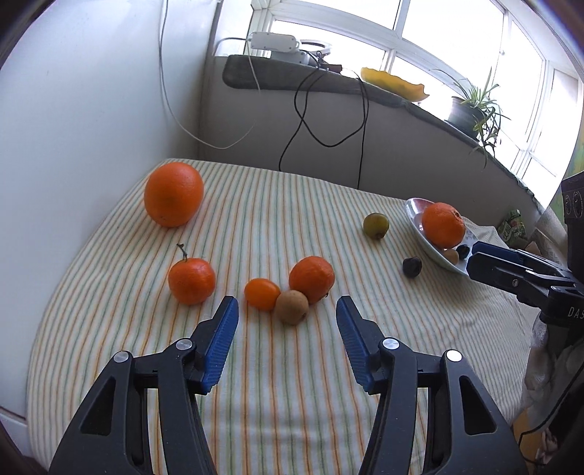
quick check: the spot at pixel column 236, row 319 or the spot at pixel column 235, row 160 closer to cam? the spot at pixel column 236, row 319
Can you estimate how far the spot at pixel column 404, row 140 is from the spot at pixel column 350, row 80? Use centimetres. 20.9 cm
Depth of the spot at pixel column 150, row 293 from the viewer? Use centimetres. 15.3 cm
